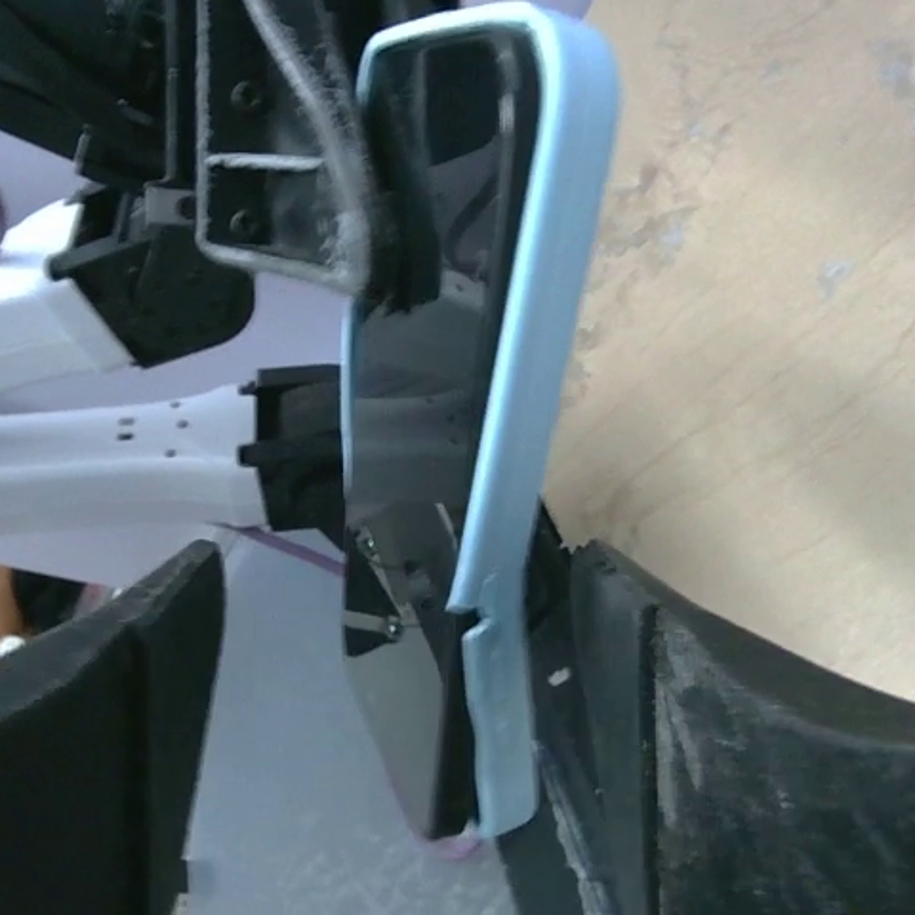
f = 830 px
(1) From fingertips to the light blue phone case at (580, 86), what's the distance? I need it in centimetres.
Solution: 8 cm away.
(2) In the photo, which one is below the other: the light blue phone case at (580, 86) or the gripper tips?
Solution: In the photo, the gripper tips are below the light blue phone case at (580, 86).
